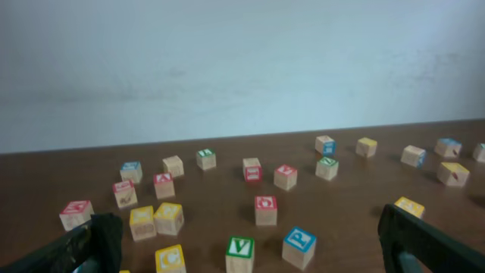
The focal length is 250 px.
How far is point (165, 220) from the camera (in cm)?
33.9
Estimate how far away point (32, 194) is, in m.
0.437
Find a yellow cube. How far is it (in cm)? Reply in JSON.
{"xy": [169, 256], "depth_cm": 28.1}
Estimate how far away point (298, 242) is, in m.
0.298
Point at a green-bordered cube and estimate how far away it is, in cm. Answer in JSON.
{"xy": [239, 253], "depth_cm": 28.4}
